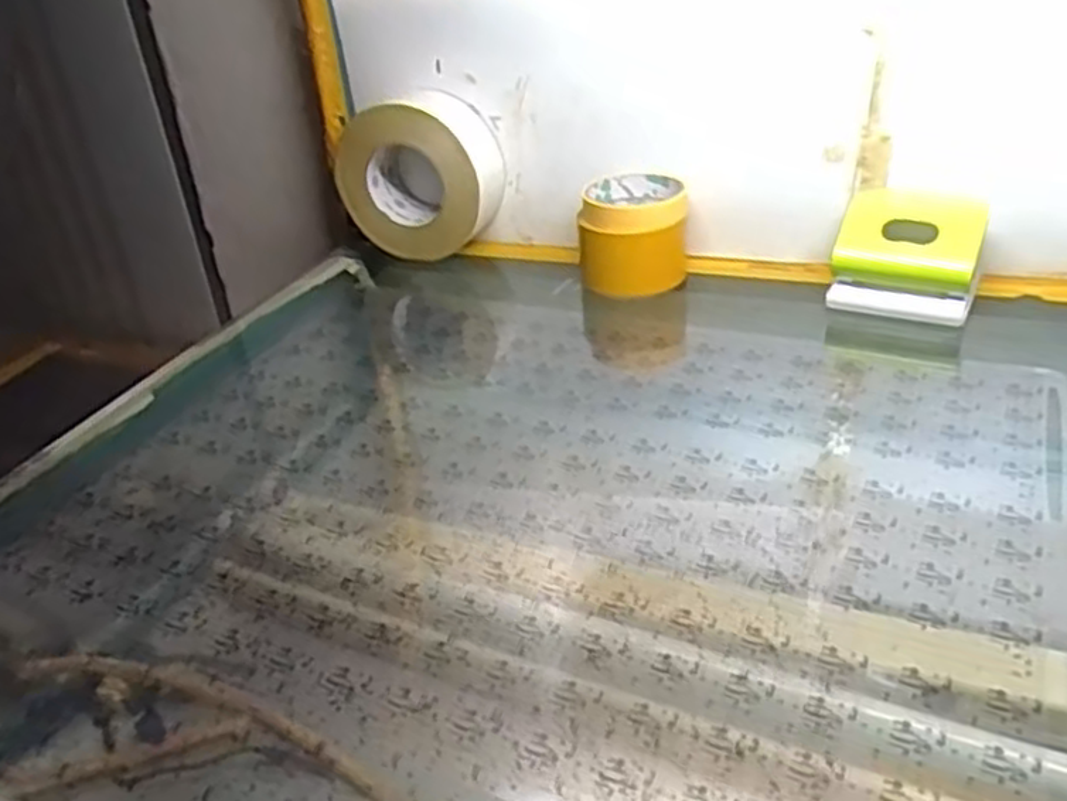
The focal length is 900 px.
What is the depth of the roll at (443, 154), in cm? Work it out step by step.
Endpoints: (334, 175), (506, 175)
True span ≈ 15.6 cm
Apparent span = 506 - 334 = 172 px
Distance = focal length * true span / apparent span = 900 * 15.6 / 172 = 81.6 cm
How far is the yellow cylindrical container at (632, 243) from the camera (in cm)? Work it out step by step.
Endpoints: (632, 173), (632, 298)
True span ≈ 10.6 cm
Apparent span = 298 - 173 = 125 px
Distance = focal length * true span / apparent span = 900 * 10.6 / 125 = 76.3 cm
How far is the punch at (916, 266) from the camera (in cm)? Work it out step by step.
Endpoints: (833, 243), (978, 265)
True span ≈ 11.0 cm
Apparent span = sqrt((978 - 833)^2 + (265 - 243)^2) = 147 px
Distance = focal length * true span / apparent span = 900 * 11.0 / 147 = 67.3 cm
